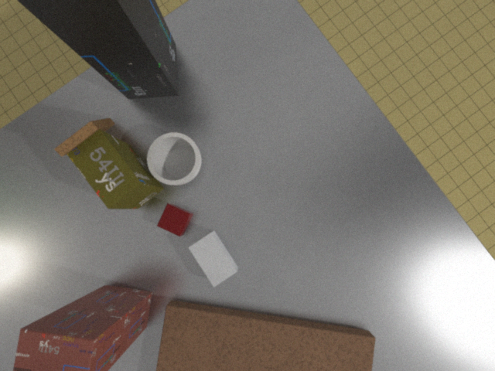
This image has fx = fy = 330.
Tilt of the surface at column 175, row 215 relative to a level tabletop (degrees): 0 degrees
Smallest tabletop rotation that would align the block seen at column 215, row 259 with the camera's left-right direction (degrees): 57 degrees
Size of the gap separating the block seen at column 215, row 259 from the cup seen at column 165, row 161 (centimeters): 6.2 cm
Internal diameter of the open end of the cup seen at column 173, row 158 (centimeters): 4.8 cm
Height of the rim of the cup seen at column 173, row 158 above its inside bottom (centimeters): 3.6 cm
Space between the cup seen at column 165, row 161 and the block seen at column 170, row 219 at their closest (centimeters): 2.2 cm
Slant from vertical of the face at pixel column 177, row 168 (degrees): 90 degrees
